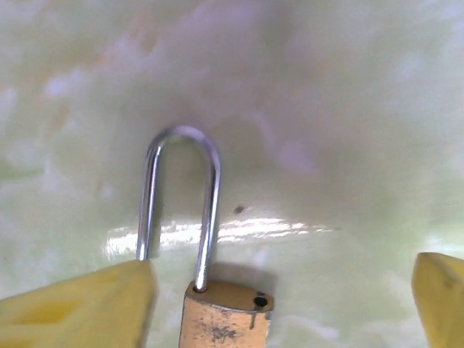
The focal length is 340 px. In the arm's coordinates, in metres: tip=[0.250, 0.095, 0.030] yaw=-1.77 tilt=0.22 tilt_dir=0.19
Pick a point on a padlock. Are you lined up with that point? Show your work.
Padlock: at (225, 315)
Going straight down, the gripper lands at: (288, 235)
Offset right in the picture ≈ -0.020 m
Offset up in the picture ≈ -0.021 m
Picture right, in the arm's axes = (cos(yaw), sin(yaw)) = (cos(-1.77), sin(-1.77)) = (-0.198, -0.980)
Picture up, in the arm's axes = (-sin(yaw), cos(yaw)) = (0.980, -0.198)
Move = offset right × picture right + offset up × picture up = -0.020 × (-0.198, -0.980) + (-0.021) × (0.980, -0.198) = (-0.017, 0.024) m
Target = tip + move = (0.250, 0.095) + (-0.017, 0.024) = (0.233, 0.119) m
Distance to move = √((-0.017)² + 0.024²) = 0.029 m
Lined up (within 0.02 m)? 0.029 ≥ 0.02, so no
